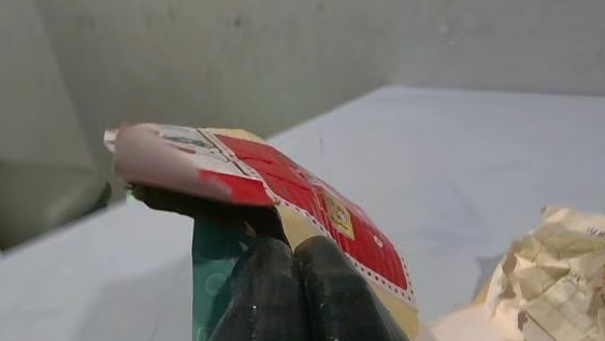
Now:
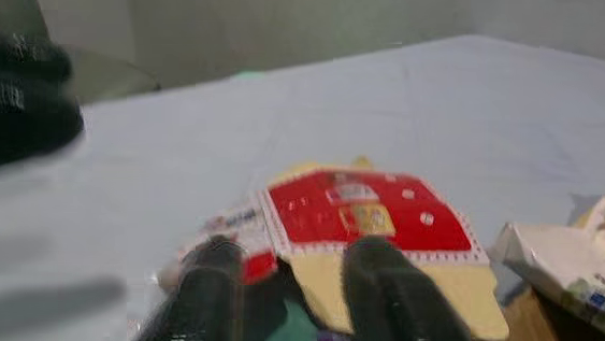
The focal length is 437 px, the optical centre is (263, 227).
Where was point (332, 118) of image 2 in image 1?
hidden
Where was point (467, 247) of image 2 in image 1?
moved
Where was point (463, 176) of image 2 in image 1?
hidden
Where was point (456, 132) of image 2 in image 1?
[365, 207]
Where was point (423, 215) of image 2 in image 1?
moved
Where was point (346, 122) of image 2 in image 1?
hidden
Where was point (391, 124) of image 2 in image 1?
hidden
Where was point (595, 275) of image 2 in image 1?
out of view
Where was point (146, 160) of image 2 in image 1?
[54, 305]
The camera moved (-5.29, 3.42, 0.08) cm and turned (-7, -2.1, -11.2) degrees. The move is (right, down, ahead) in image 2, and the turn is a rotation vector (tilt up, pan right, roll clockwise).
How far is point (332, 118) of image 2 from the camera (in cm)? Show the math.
Match in image 1: hidden, so can't triangulate
Estimated depth ~ 36.6 cm
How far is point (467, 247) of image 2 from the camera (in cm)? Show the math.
Match in image 1: it moved, so can't triangulate
Estimated depth ~ 17.1 cm
